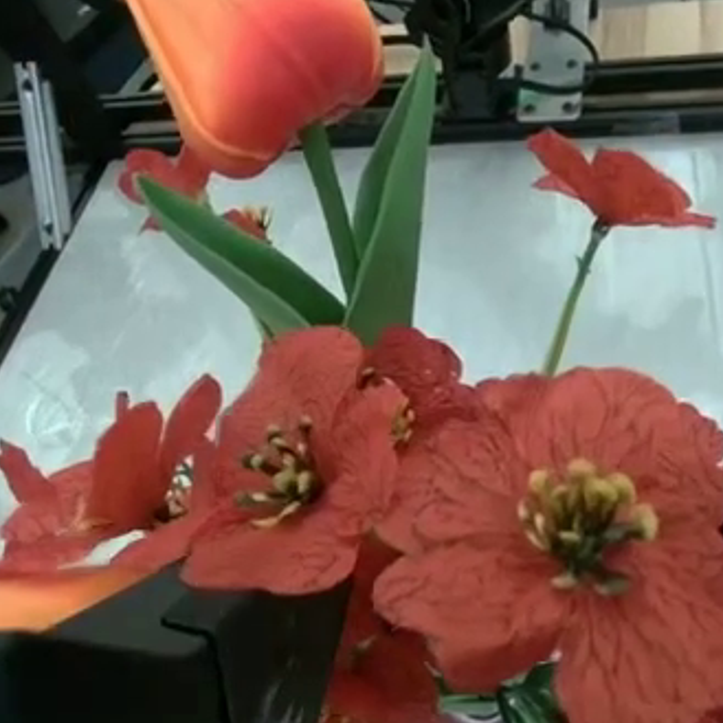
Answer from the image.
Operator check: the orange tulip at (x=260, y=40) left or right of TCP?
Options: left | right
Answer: left
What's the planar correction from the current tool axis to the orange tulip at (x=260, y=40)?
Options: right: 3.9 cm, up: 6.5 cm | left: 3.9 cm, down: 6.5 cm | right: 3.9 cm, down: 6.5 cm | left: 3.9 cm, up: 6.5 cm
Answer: left: 3.9 cm, up: 6.5 cm
